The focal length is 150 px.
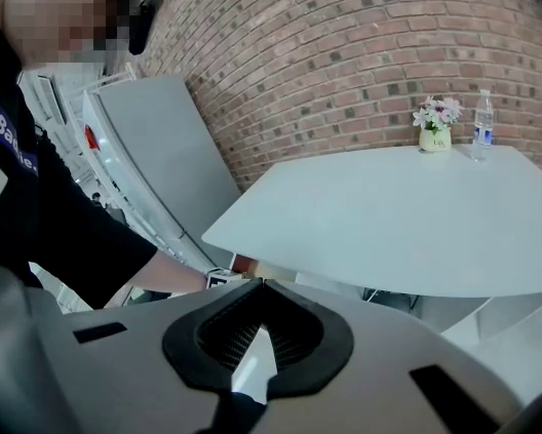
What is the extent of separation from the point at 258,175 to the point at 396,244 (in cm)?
87.8

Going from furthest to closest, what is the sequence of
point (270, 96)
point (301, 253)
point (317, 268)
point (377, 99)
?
point (270, 96), point (377, 99), point (301, 253), point (317, 268)

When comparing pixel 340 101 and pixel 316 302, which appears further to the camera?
pixel 340 101

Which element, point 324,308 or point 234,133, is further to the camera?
point 234,133

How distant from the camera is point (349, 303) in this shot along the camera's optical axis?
7.8cm

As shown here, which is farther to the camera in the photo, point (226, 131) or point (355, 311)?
point (226, 131)

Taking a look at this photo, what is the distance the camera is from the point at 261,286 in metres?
0.11

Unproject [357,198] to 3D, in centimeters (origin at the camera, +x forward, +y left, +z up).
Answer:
(39.6, -23.9, 4.7)

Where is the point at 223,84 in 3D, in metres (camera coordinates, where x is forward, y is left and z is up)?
(0.638, 0.254, 0.704)

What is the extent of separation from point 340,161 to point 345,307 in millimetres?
637

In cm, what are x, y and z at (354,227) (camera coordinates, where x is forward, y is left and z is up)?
(33.1, -18.9, -2.6)

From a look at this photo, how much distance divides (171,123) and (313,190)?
0.78 meters

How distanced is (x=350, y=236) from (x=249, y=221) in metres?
0.31

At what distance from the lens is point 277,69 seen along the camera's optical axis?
50.2cm

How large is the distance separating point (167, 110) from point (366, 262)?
1.01 metres

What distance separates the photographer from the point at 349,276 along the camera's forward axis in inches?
10.06

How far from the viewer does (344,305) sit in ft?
0.25

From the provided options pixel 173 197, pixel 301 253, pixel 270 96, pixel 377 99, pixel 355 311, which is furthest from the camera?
pixel 173 197

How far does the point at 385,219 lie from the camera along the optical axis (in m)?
0.31

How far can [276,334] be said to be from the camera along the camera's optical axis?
96mm

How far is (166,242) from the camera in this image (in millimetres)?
1033

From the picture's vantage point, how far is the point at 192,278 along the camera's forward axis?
0.36 metres

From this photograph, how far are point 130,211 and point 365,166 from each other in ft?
4.83
